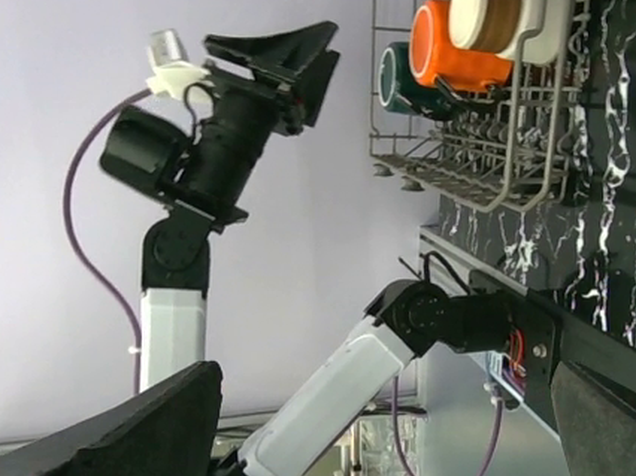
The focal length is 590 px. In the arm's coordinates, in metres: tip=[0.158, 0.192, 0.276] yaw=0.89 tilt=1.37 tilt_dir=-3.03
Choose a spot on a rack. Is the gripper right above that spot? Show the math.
Rack: at (511, 157)
Where the gripper would land: right of the image
Error right in the image ~ -0.257 m
Error up in the image ~ 0.088 m
Image right, in the arm's axes = (cos(yaw), sin(yaw)) = (cos(0.89), sin(0.89)) = (0.629, 0.777)
Image up, in the arm's axes = (-sin(yaw), cos(yaw)) = (-0.777, 0.629)
Move = error right * image right + error up * image up = -0.257 * (0.629, 0.777) + 0.088 * (-0.777, 0.629) = (-0.230, -0.144) m
New position = tip + move = (0.158, 0.192) + (-0.230, -0.144) = (-0.072, 0.048) m
Distance to move = sqrt((-0.230)**2 + (-0.144)**2) = 0.271 m
Lined up (within 0.02 m)? 0.271 >= 0.02, so no
